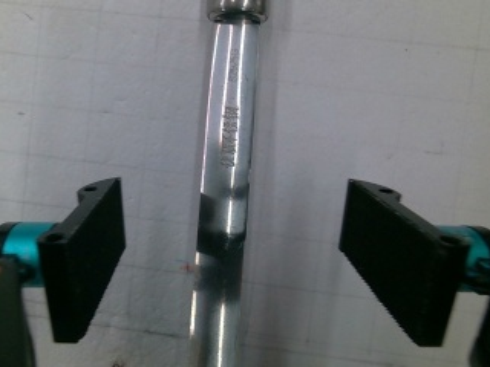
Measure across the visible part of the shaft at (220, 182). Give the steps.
Physical size ≈ 1.7 cm
Edge pixels: (201, 181), (249, 184)
Size in pixels = sqrt((249 - 201)^2 + (184 - 181)^2) = 48 px
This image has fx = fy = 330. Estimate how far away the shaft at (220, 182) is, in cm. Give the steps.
Depth = focal length * physical size / size in pixels = 330 * 1.7 / 48 = 11.7 cm
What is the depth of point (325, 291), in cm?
13.1
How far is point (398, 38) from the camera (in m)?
0.124
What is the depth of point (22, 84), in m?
0.134
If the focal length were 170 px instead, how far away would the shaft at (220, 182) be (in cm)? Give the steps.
Depth = focal length * physical size / size in pixels = 170 * 1.7 / 48 = 6.0 cm
